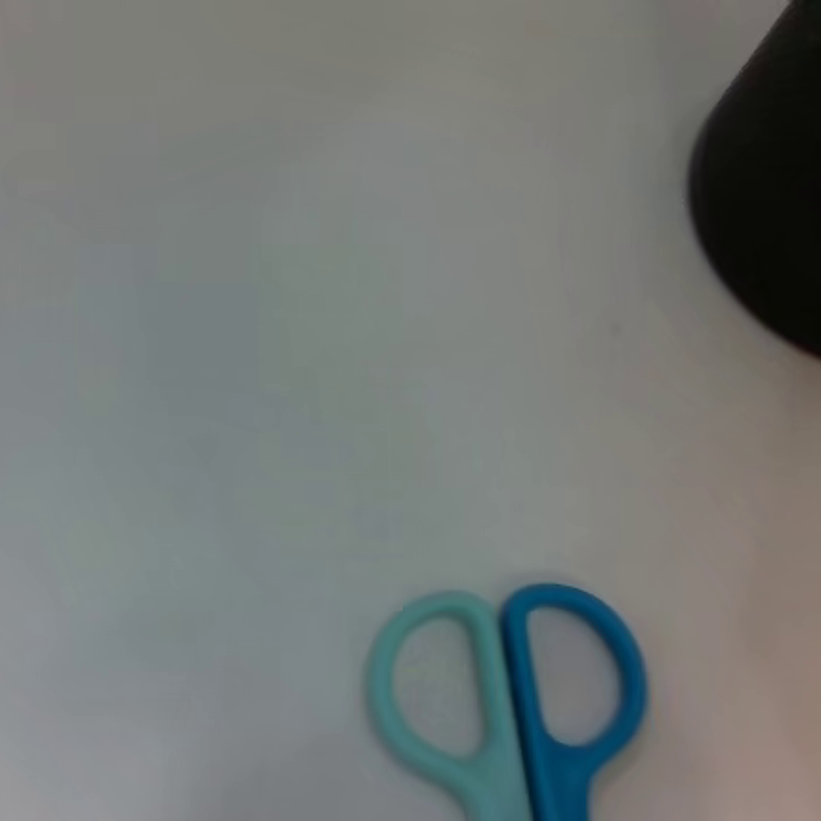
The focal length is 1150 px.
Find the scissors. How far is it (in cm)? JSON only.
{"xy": [520, 787], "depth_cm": 21.0}
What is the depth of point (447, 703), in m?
0.22
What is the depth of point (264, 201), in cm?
24.9
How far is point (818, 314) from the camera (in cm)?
23.8
